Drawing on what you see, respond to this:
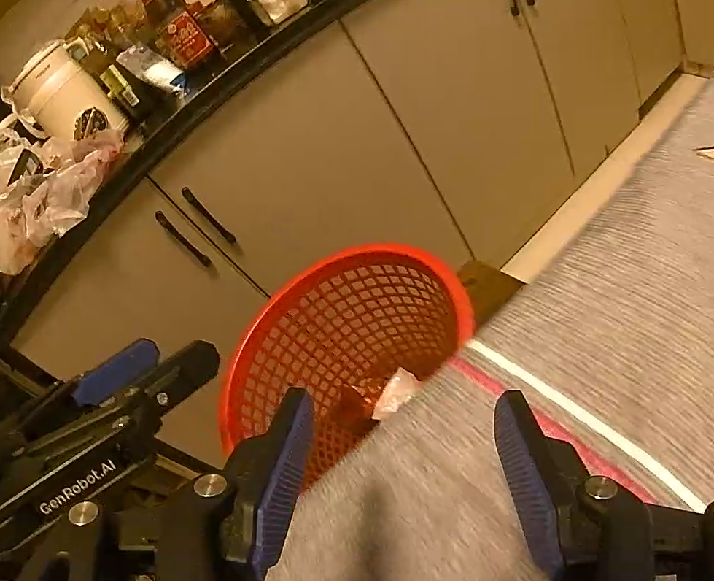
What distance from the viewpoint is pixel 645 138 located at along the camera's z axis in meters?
1.100

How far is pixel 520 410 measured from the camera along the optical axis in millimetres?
98

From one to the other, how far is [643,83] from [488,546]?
1.455 metres

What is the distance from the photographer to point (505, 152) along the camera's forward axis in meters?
0.936

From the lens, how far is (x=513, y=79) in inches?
33.44

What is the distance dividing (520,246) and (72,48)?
1.162 metres

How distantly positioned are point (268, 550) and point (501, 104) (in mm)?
966

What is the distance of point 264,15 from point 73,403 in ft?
2.216

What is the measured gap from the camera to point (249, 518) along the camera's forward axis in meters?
0.074

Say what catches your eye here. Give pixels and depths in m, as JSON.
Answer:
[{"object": "basket", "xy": [338, 290], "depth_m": 0.390}]

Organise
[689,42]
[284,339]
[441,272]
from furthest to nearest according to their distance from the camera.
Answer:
[689,42], [284,339], [441,272]

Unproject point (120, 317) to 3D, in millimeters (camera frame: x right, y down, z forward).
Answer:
(-409, 47, 696)

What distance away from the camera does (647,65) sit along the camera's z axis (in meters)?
1.039

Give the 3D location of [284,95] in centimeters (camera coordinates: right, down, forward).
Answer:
(-12.1, -30.8, 65.9)

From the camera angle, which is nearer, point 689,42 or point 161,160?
point 161,160

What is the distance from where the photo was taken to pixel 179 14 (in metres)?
0.658

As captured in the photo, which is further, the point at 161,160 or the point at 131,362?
the point at 161,160

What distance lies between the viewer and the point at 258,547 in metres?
0.069
